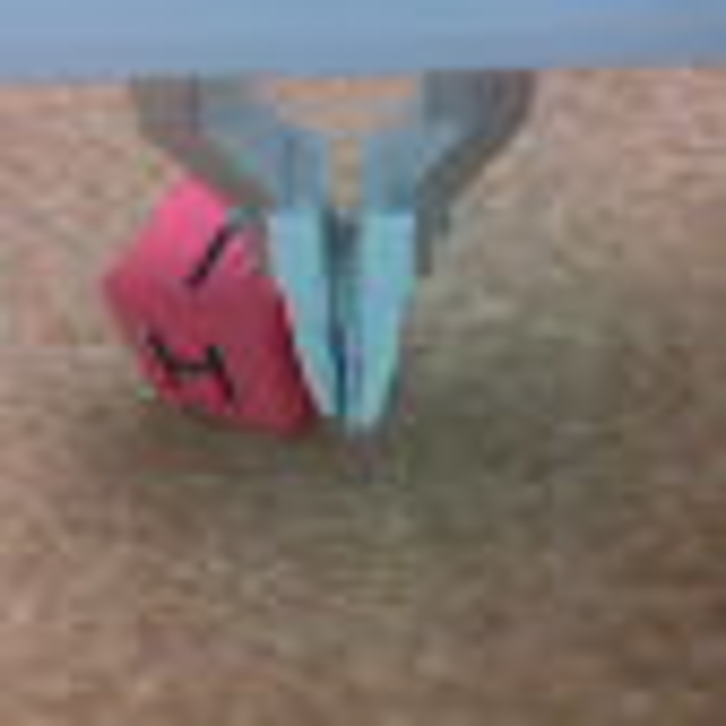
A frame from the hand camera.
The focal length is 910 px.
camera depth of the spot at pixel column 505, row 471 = 18.4 centimeters
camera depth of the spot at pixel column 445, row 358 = 20.0 centimeters
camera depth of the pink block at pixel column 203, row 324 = 18.2 centimeters
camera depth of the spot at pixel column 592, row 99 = 23.9 centimeters
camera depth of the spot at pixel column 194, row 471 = 19.3 centimeters
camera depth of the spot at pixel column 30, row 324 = 21.8 centimeters
